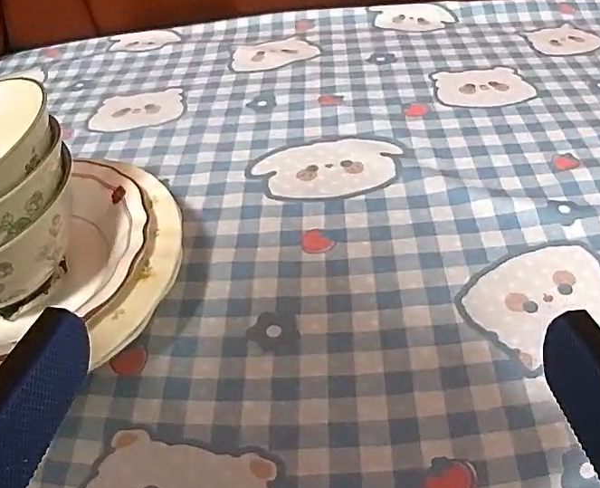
is point (123, 99) behind point (524, 433) depth-wise
Return a boolean.
true
Need depth of point (568, 253) from the camera. Report lengths in inches.
13.1 inches
Distance from camera: which is greater, point (536, 102) or point (531, 441)?
point (536, 102)
From this vantage point, how far off is point (252, 99), in inches?
20.3 inches
How far from the camera would you say point (594, 71) is, in inches?
19.7 inches
Distance of point (524, 433) relative to point (123, 99), in inches?
18.9 inches
